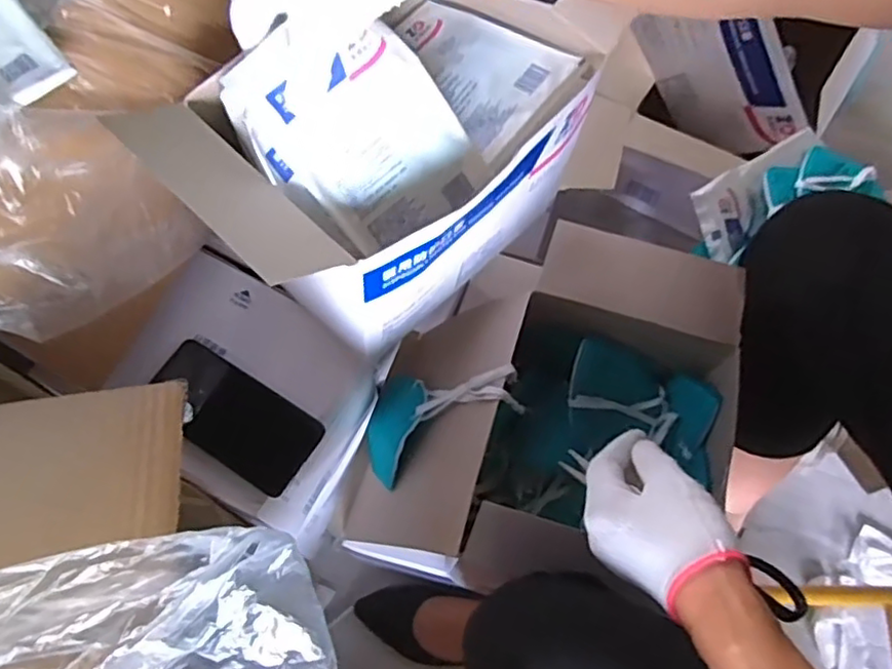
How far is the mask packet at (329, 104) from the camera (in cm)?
46.0
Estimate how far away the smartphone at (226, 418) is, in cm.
57.8
